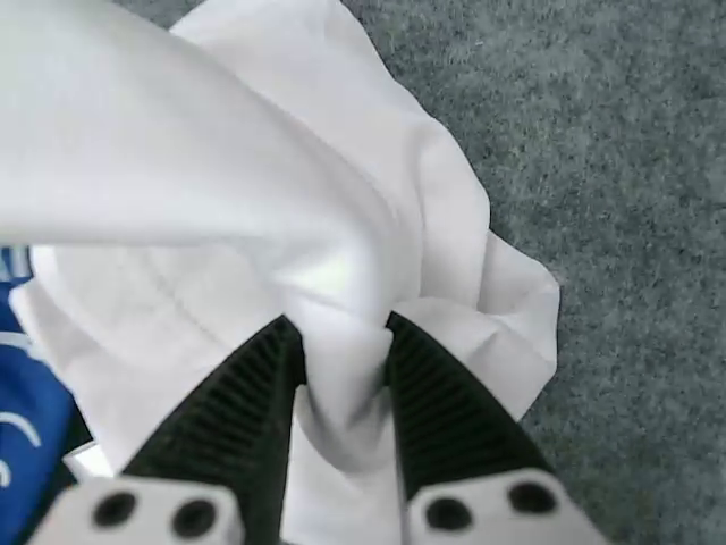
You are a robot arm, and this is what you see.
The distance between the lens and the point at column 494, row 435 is 3.5 in.
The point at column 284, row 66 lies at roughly 6.2 in from the camera.
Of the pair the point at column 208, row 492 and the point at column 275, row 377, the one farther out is the point at column 275, row 377.
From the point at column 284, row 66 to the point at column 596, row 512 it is 7.0 in.
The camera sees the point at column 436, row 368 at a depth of 4.2 in.
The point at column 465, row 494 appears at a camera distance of 3.0 in.
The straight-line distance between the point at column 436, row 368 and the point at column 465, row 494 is 1.3 in.
